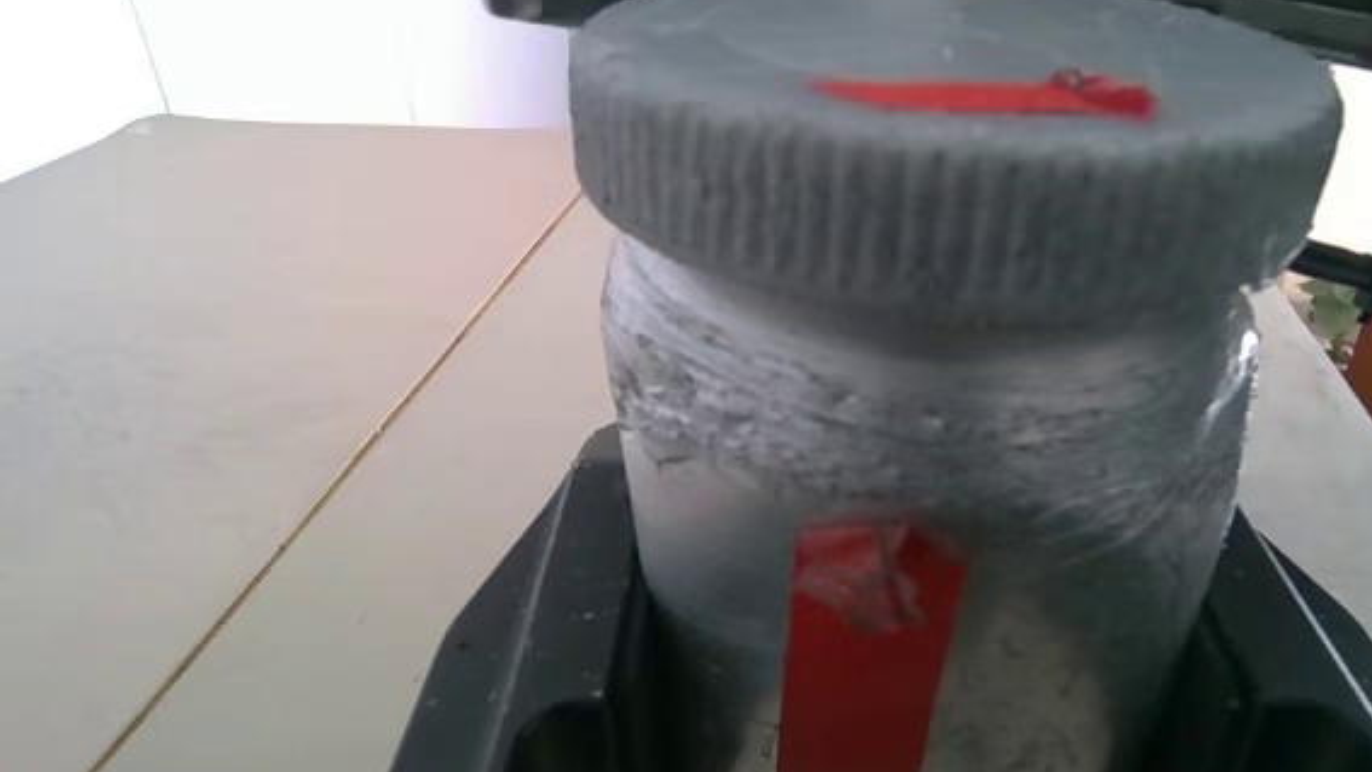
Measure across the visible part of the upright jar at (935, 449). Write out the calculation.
Real span ≈ 3.9 cm
Endpoints: (628, 463), (1242, 436)
Span in the image = √((1242 - 628)² + (463 - 436)²) = 615 px
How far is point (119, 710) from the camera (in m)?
0.247
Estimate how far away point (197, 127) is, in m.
0.743
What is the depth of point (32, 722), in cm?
24.4
